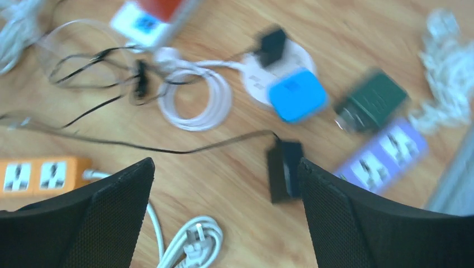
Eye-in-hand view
(1) Does the blue USB socket block located at 298,96 sit on the left-hand side of the gripper in this picture?
a. Yes
b. No
Solution: b
(2) Does the black adapter plug located at 285,154 sit on the left-hand side of the gripper in this picture?
a. Yes
b. No
Solution: b
(3) Does the orange socket strip located at 48,176 sit on the left-hand side of the gripper in this picture?
a. Yes
b. No
Solution: a
(4) Does the purple power strip located at 397,147 sit on the left-hand side of the gripper in this picture?
a. Yes
b. No
Solution: b
(5) Say the depth of the blue USB socket block located at 298,96.
a. 60.8 centimeters
b. 30.4 centimeters
c. 15.2 centimeters
d. 121.5 centimeters
Solution: b
(6) The black adapter plug located at 285,154: still ahead of the fingertips after they advance 20 centimeters in the direction they face?
a. No
b. Yes
Solution: a
